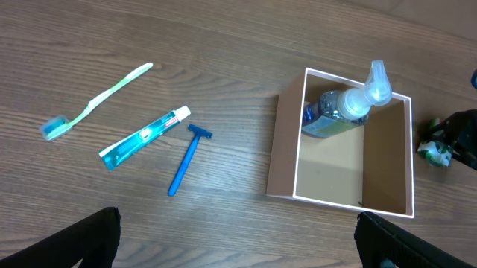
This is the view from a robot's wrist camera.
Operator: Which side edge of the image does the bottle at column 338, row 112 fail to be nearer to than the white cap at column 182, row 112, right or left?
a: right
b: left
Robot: b: left
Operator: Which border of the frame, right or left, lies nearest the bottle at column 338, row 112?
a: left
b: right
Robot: b: right
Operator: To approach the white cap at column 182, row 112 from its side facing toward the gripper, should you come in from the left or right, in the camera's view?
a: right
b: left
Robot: a: right
